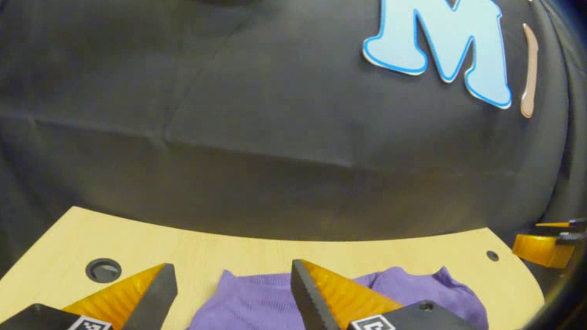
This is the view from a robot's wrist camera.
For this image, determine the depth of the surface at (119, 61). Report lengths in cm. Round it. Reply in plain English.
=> The surface at (119, 61) has a depth from the camera of 32 cm.
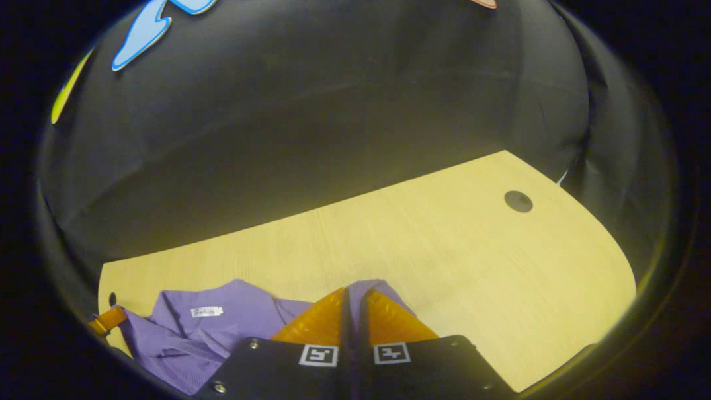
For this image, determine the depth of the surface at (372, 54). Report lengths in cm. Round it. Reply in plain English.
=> The surface at (372, 54) has a depth from the camera of 18 cm.
